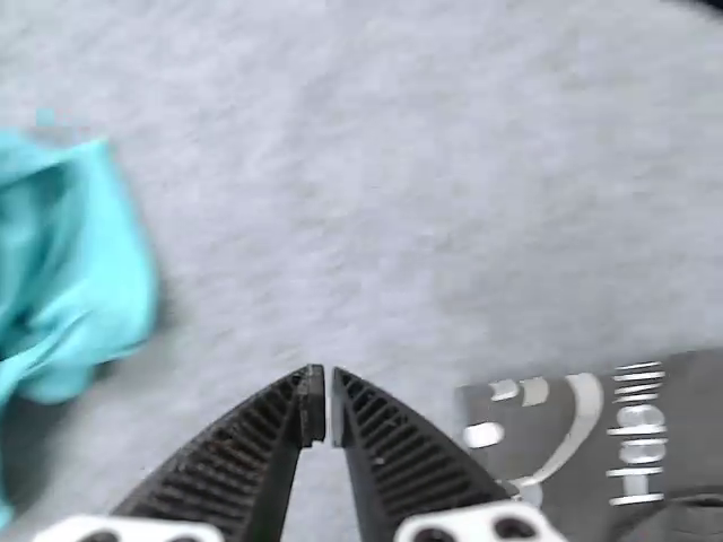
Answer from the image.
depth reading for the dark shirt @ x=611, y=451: 25.5 centimetres.
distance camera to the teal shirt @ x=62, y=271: 22.2 centimetres.
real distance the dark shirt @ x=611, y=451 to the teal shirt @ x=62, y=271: 26.9 centimetres.
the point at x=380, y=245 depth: 24.4 centimetres.
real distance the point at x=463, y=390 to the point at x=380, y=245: 8.1 centimetres.
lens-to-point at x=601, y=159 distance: 25.1 centimetres.
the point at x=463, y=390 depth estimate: 24.9 centimetres.
